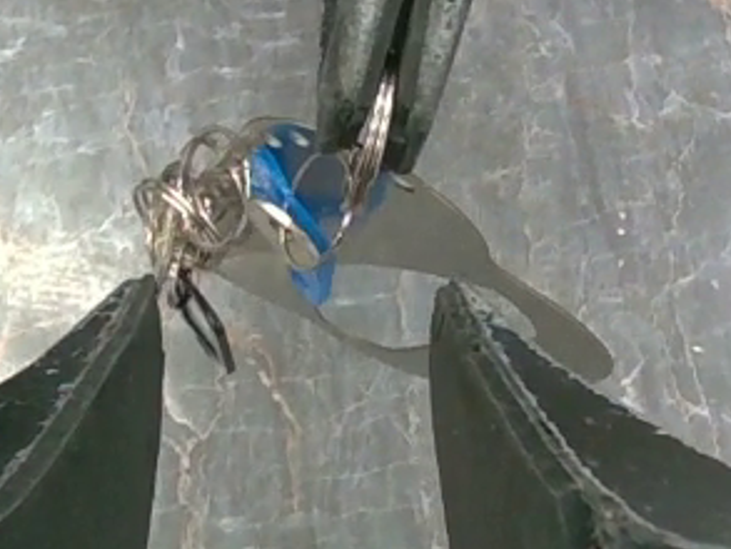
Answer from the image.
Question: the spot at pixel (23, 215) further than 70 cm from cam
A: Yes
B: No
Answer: B: No

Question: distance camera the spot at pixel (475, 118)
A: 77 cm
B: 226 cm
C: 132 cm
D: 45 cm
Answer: D: 45 cm

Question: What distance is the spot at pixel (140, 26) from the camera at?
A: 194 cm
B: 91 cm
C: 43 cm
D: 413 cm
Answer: C: 43 cm

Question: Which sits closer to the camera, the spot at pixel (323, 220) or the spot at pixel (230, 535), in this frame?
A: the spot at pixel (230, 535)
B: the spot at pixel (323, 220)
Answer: B: the spot at pixel (323, 220)

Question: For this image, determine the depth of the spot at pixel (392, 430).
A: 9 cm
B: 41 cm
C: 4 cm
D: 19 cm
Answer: B: 41 cm

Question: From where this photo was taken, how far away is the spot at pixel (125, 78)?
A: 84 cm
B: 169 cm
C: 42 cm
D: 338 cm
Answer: C: 42 cm

